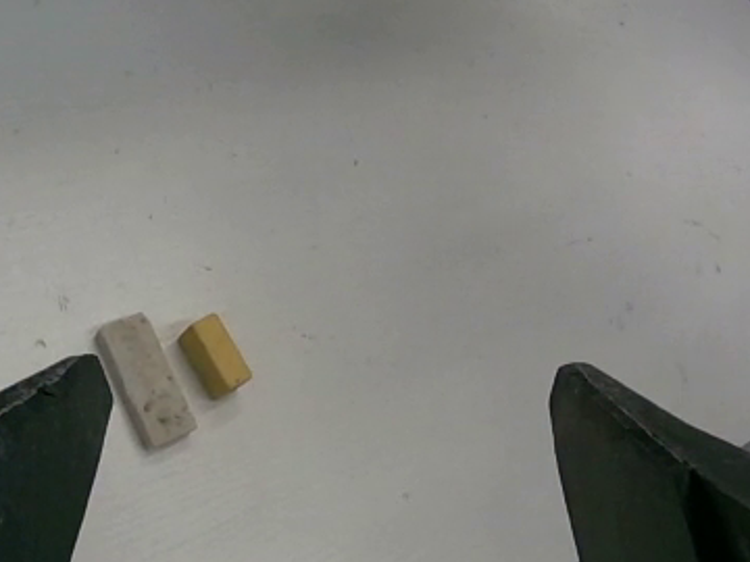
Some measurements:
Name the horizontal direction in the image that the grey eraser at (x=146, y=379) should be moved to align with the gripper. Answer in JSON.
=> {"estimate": "right"}
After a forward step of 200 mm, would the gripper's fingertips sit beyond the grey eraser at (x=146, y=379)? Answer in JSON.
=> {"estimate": true}
